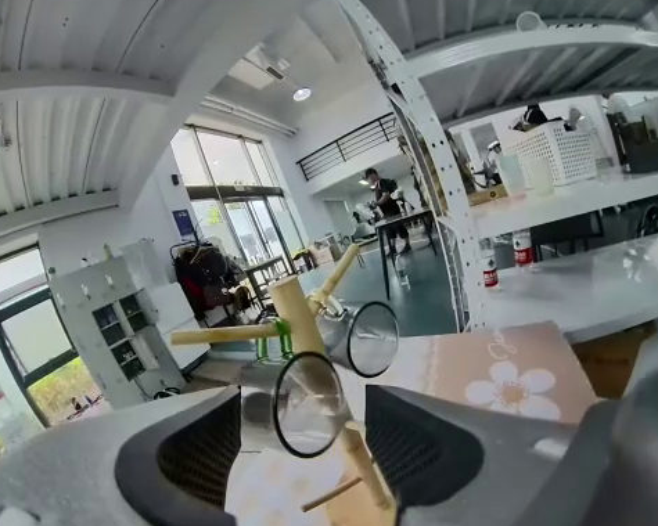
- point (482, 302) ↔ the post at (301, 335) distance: 0.57 m
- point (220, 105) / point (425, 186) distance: 5.28 m
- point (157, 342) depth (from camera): 1.90 m
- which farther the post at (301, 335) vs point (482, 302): point (482, 302)
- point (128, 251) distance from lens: 1.96 m
